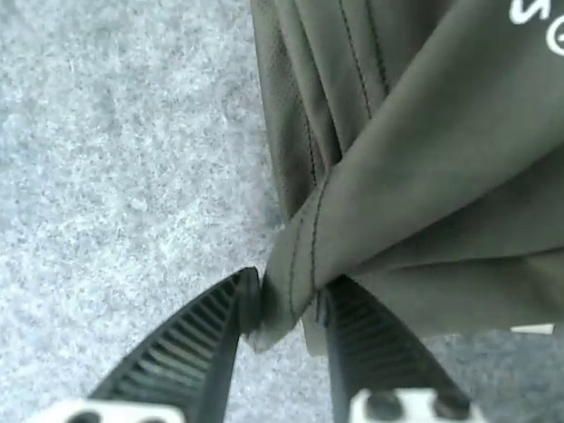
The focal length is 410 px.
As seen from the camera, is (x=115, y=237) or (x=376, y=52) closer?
(x=376, y=52)

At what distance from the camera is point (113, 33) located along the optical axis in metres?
0.131

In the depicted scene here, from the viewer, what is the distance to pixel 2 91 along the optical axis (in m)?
0.138

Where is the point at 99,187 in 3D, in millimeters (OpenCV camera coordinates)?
(-64, -9, 143)

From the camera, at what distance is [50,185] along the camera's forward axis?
5.68 inches

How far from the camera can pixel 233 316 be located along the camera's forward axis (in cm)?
10.8

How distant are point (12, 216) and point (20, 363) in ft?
0.202

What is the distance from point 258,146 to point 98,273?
7.6 centimetres

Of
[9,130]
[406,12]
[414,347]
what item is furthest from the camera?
[9,130]

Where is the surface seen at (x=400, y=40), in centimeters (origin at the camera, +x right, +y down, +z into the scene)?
(3.5, -5.0, 12.0)

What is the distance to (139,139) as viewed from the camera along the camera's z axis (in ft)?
0.455

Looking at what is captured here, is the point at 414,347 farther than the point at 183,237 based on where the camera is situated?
No

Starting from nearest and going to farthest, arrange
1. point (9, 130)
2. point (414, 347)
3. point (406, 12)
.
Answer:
point (414, 347), point (406, 12), point (9, 130)

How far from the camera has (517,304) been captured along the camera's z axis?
0.132m

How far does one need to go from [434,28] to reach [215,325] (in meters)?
0.102

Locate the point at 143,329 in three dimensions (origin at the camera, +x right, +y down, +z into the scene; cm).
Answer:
(-5.3, 4.5, 15.6)

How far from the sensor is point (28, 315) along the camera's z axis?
0.518 ft

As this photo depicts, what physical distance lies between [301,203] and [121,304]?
0.079m

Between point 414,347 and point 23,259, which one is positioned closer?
point 414,347

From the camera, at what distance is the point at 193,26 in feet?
0.423

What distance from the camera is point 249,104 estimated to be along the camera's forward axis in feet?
0.438

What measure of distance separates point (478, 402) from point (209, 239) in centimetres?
11.6

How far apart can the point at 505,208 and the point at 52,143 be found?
0.492 ft
